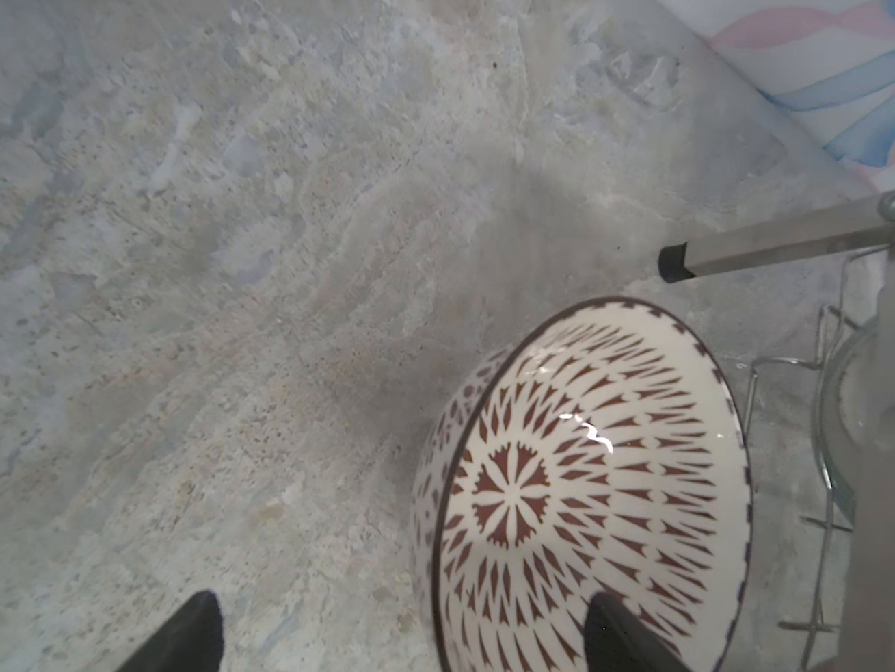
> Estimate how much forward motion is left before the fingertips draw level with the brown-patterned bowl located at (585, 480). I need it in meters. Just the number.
0.068
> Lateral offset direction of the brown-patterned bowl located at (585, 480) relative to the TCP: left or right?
right
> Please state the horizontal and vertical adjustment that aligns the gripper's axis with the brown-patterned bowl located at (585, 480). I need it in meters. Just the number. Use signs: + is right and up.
0.066, -0.027
